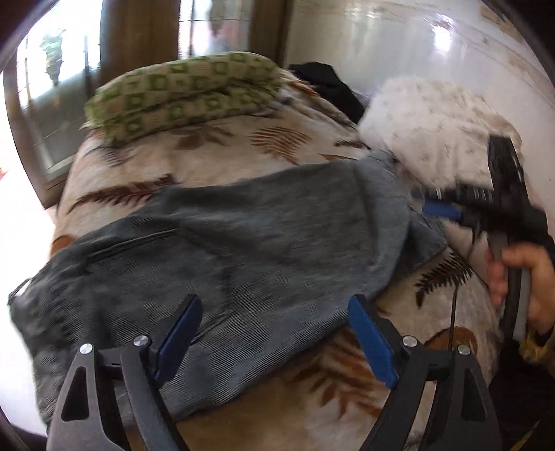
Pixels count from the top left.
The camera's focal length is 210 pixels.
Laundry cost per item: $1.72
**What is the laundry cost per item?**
$1.72 per item

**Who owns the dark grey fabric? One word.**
Unknown

**Pick the nearer of the green checked pillow @ <184, 94> and the white fluffy blanket @ <430, 125>.**
the white fluffy blanket

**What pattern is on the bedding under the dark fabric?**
It has a print of brown, fern-like leaves.

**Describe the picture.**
A dark grey piece of fabric lies spread across a bed with patterned bedding, while a hand at the right holds a black gripper device.

